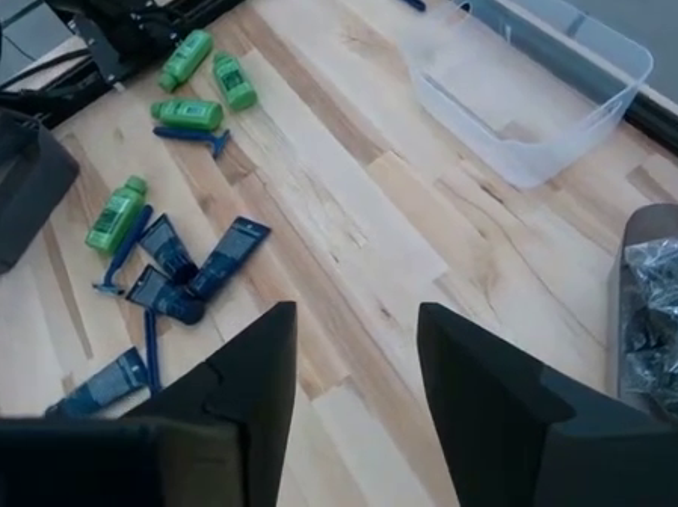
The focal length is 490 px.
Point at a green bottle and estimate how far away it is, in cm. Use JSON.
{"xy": [181, 64], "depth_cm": 67.4}
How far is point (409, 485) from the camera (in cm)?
39.1
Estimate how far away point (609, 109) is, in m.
0.424
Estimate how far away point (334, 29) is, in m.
0.654
